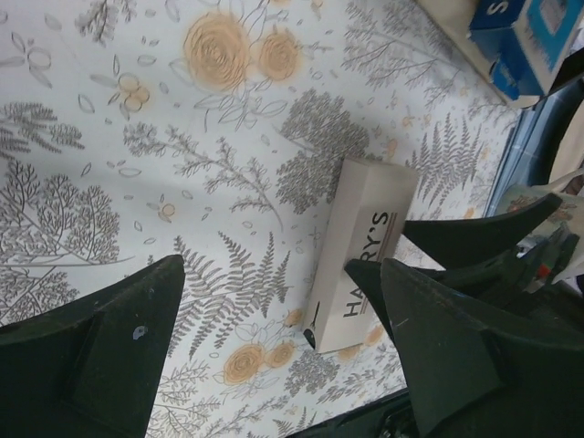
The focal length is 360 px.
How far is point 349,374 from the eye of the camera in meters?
0.421

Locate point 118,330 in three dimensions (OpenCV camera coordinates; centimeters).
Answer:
(-4.3, 2.8, 9.2)

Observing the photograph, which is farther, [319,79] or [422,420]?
[319,79]

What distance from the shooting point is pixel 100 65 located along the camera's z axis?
0.166 metres

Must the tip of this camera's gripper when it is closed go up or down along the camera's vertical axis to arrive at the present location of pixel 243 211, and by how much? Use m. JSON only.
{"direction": "up", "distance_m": 0.026}

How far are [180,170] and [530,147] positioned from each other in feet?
1.611

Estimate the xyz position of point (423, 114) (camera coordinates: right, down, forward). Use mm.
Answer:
(128, -99, 327)

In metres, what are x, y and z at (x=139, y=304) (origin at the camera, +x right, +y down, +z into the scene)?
(-0.043, 0.024, 0.105)

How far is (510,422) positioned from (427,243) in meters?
0.268

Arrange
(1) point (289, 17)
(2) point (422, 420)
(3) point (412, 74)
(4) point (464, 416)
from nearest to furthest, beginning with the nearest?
(4) point (464, 416)
(2) point (422, 420)
(1) point (289, 17)
(3) point (412, 74)

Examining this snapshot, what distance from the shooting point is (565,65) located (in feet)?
1.229

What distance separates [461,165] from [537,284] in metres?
0.245

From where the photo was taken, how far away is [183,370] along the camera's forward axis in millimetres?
265

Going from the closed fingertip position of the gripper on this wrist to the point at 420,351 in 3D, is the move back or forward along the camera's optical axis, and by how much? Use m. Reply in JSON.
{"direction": "back", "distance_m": 0.043}

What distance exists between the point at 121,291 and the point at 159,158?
0.373ft

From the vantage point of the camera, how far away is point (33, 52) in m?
0.150

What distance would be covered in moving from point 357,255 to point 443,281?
8.5cm

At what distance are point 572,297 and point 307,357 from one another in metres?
0.227

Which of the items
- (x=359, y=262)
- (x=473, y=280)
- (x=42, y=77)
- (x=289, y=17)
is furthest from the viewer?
(x=359, y=262)

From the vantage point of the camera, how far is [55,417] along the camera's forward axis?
2.73 inches

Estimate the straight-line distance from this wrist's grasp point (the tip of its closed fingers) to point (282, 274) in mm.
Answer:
143

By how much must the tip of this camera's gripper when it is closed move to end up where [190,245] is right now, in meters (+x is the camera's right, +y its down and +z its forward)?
(-0.059, -0.003, 0.080)

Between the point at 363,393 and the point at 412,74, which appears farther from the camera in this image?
the point at 363,393

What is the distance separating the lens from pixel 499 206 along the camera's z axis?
49.6cm

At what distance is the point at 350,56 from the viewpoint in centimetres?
25.2

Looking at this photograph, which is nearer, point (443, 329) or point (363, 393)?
point (443, 329)

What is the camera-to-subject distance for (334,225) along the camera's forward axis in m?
0.291
